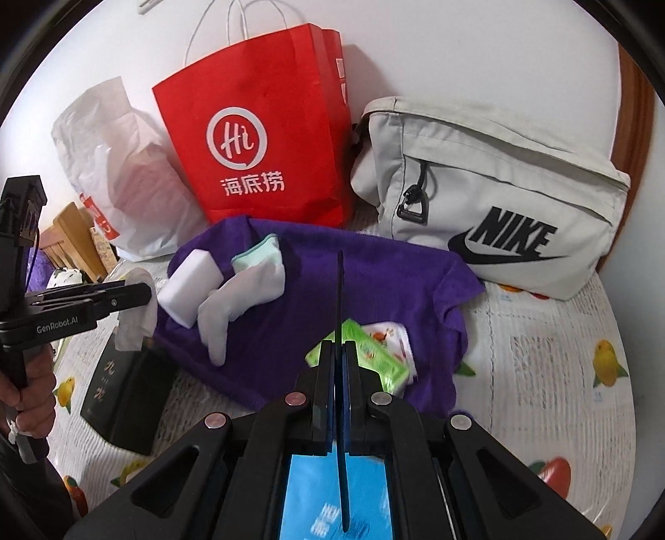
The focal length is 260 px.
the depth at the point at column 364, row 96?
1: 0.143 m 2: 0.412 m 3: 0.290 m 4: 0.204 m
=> 3: 0.290 m
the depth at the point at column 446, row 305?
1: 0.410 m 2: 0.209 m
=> 2: 0.209 m
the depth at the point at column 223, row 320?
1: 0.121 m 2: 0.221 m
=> 2: 0.221 m
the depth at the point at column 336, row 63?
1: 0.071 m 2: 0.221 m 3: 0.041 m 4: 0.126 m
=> 2: 0.221 m
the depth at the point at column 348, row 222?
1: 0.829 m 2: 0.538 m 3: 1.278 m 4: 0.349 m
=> 4: 0.349 m
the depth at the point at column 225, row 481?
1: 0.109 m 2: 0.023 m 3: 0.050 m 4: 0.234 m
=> 3: 0.050 m
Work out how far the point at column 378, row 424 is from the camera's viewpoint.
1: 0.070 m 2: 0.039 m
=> 1: 0.070 m
